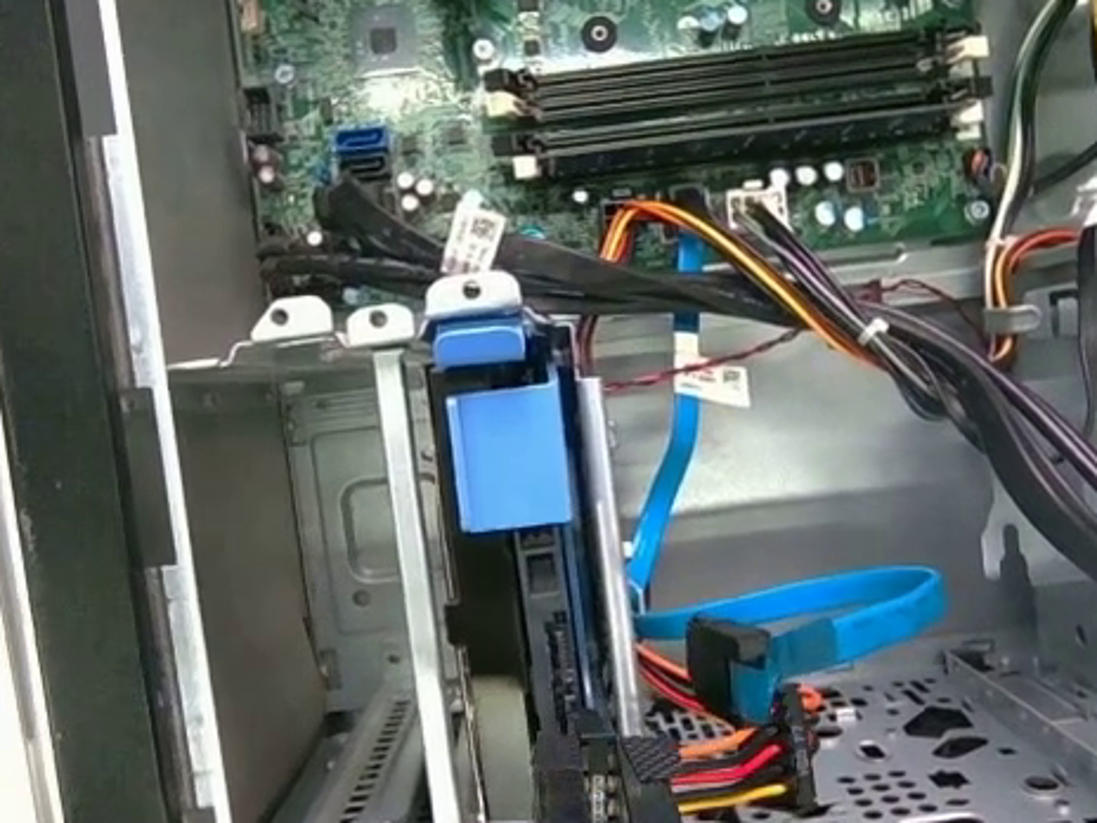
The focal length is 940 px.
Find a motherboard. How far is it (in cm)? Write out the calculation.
Location: (563, 29)
Opposite edges: (237, 46), (982, 46)
Size in pixels = 982 - 237 = 745 px
Actual size ≈ 24.0 cm
Depth = focal length · actual size / size in pixels = 940 · 24.0 / 745 = 30.3 cm
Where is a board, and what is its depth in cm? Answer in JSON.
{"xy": [353, 48], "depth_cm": 31.1}
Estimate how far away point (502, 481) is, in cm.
17.6
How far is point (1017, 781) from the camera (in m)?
0.24
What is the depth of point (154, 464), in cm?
16.5
